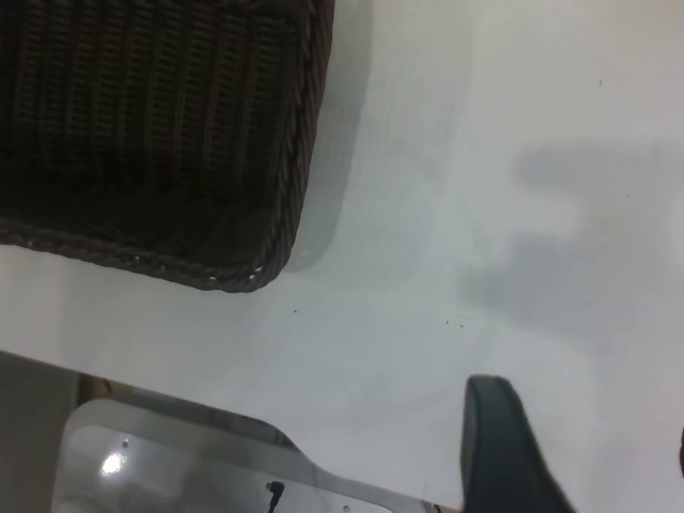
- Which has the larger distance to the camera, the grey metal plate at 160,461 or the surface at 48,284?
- That's the grey metal plate at 160,461.
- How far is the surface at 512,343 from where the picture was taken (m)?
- 0.431 m, roughly.
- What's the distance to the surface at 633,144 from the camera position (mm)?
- The surface at 633,144 sits about 403 mm away.
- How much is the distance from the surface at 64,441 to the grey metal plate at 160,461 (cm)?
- Estimated: 14.8 cm.
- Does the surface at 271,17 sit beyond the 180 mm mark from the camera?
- Yes.
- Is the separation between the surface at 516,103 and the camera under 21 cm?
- No.
